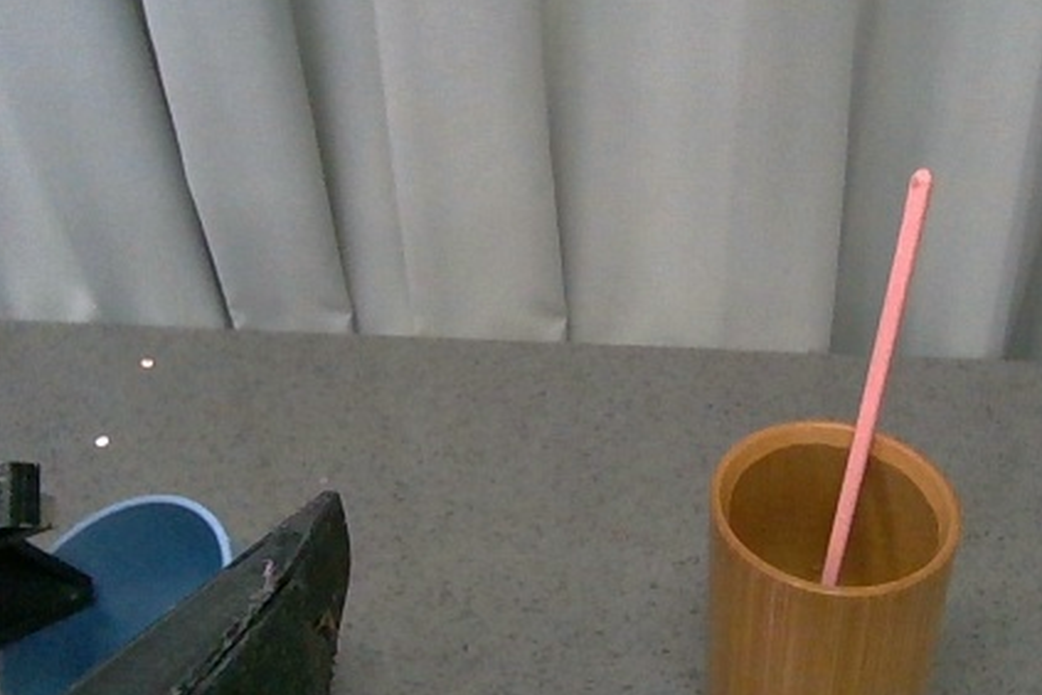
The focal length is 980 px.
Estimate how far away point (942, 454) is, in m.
0.541
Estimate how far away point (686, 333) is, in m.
0.635
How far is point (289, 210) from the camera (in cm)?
59.7
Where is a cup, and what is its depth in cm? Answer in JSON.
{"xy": [816, 674], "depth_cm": 31.2}
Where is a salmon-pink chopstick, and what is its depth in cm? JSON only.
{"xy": [922, 181], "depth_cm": 33.8}
